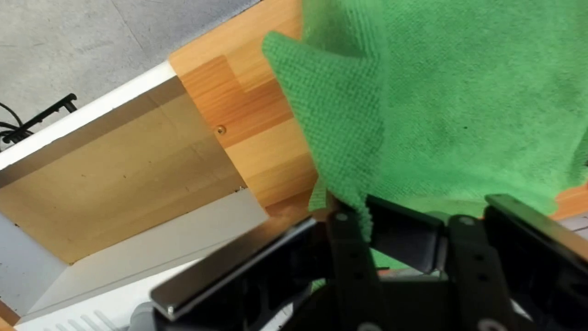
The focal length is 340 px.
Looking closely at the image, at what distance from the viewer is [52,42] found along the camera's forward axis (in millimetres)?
843

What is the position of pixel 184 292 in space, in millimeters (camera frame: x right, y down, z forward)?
(-28, 32, 85)

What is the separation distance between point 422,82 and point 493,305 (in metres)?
0.17

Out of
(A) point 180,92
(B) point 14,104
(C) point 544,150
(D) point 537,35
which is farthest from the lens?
(B) point 14,104

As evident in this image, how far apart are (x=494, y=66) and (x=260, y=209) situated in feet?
0.75

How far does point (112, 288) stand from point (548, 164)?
39.4 centimetres

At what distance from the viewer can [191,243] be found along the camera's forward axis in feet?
1.14

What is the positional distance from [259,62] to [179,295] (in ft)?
0.58

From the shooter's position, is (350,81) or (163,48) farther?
(163,48)

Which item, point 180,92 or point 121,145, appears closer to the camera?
point 180,92

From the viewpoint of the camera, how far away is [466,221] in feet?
0.39

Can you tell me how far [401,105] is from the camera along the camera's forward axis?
0.709ft

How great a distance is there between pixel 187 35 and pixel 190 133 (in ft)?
1.83

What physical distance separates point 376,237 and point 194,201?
1.000 ft

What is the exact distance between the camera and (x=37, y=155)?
1.245 ft

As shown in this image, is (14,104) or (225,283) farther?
(14,104)

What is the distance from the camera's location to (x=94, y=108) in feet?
0.94

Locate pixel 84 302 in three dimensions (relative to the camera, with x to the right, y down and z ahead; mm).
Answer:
(-216, 141, 348)

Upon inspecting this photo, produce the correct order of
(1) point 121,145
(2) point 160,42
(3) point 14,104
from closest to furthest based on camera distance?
(1) point 121,145 < (2) point 160,42 < (3) point 14,104

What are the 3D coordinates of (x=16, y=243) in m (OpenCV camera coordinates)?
(-0.351, 0.100, 0.428)

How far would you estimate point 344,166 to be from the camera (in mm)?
141

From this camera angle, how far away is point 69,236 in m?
0.44

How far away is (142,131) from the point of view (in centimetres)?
35.6
